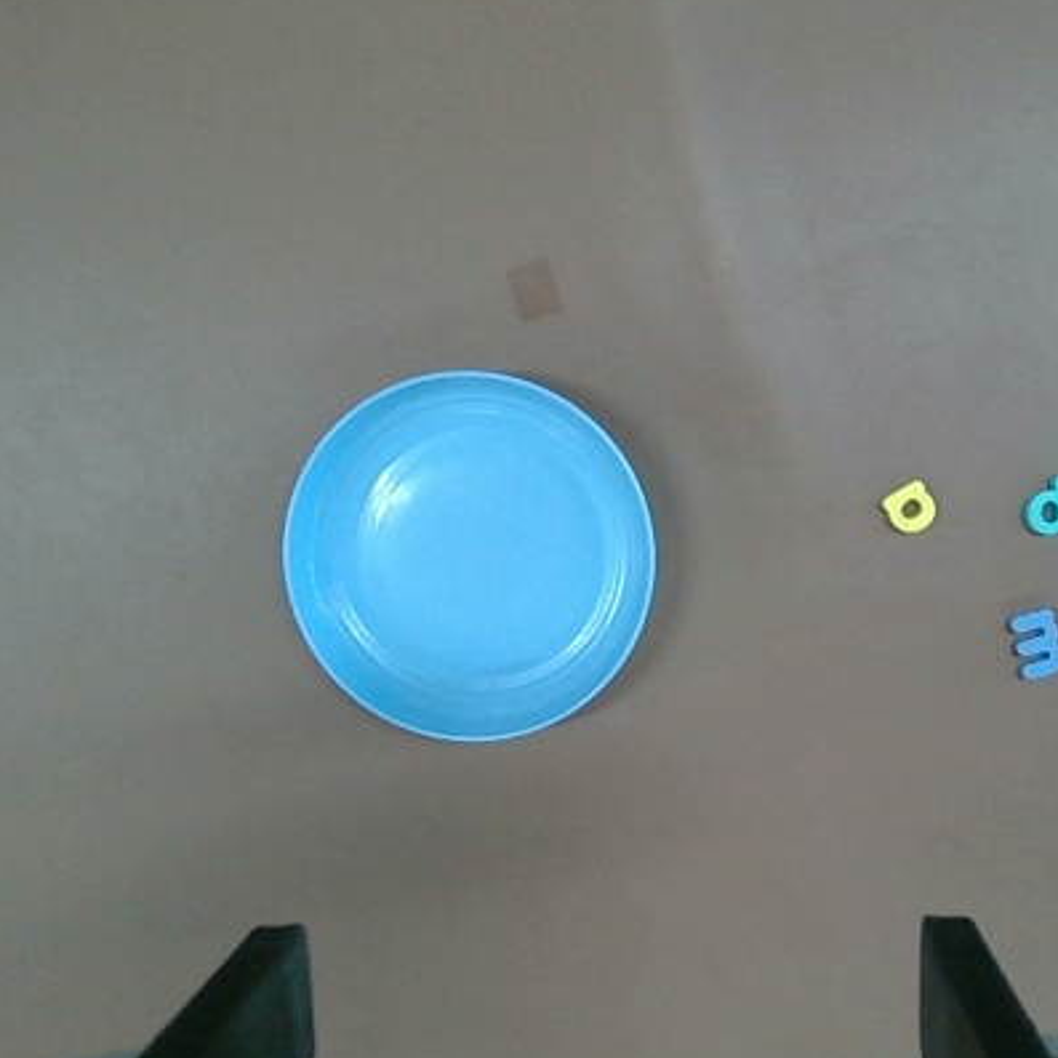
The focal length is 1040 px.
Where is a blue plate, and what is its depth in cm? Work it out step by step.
Pixel: (467, 523)
Endpoints: (286, 555), (654, 555)
Size in pixels = 654 - 286 = 368 px
True size: about 19.6 cm
Depth = focal length * true size / size in pixels = 1040 * 19.6 / 368 = 55.4 cm
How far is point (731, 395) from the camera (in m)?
0.561
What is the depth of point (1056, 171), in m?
0.546
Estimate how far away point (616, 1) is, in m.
0.540
